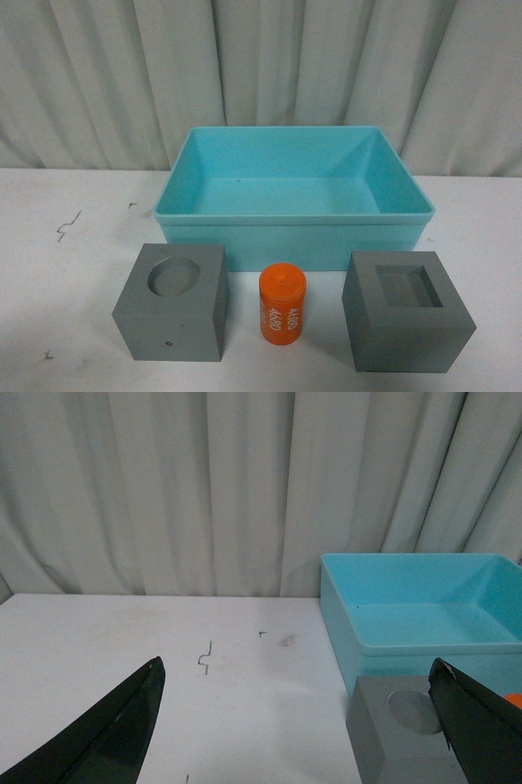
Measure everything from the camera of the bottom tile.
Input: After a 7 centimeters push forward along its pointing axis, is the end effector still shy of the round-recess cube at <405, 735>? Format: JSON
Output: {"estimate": true}
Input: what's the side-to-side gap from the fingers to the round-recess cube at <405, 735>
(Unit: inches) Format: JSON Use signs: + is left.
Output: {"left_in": -4}
